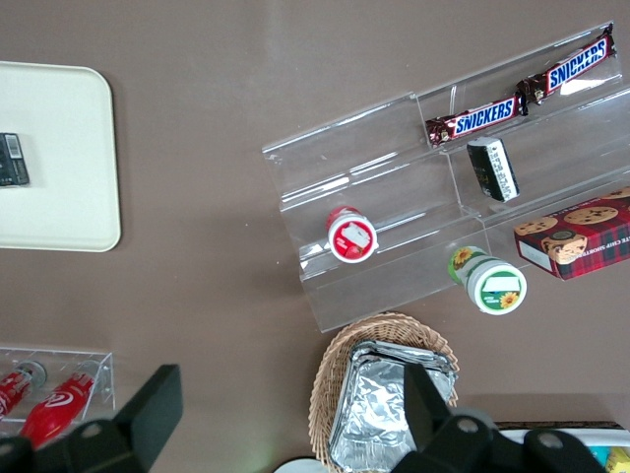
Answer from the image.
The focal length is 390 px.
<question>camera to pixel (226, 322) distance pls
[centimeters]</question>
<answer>Somewhere near 62.6 cm.</answer>
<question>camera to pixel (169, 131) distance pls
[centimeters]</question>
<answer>Somewhere near 55.1 cm.</answer>
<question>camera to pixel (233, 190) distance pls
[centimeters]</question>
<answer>Somewhere near 57.6 cm.</answer>
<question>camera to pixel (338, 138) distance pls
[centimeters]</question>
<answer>Somewhere near 55.4 cm.</answer>
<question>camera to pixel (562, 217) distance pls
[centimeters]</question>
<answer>Somewhere near 42.3 cm.</answer>
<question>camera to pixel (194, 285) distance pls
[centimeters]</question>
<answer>Somewhere near 61.0 cm.</answer>
